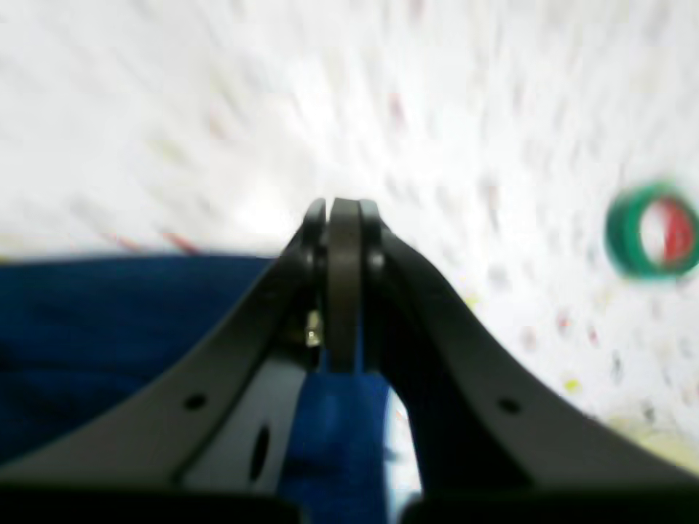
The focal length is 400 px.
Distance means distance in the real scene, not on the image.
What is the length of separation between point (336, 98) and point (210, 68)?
2.27 inches

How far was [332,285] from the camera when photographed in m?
0.094

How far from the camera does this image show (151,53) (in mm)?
173

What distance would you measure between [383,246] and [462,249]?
0.113 metres

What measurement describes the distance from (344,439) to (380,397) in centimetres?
2.3

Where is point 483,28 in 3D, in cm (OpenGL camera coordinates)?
(6.8, 11.8, -20.2)

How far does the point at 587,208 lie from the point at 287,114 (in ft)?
0.539

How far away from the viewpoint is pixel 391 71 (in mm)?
193

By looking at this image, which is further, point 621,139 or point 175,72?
point 621,139

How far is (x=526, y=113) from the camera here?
20.7 centimetres

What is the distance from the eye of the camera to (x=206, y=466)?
5.1 centimetres

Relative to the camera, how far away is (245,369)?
2.54 inches

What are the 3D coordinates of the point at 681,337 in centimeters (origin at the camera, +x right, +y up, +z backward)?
(18.8, -4.3, -22.4)

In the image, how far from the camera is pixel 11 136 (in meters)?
0.163

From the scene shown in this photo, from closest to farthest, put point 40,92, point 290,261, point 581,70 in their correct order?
point 290,261 < point 40,92 < point 581,70

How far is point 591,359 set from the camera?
0.699ft

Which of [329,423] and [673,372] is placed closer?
[329,423]

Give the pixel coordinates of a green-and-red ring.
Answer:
(654,228)
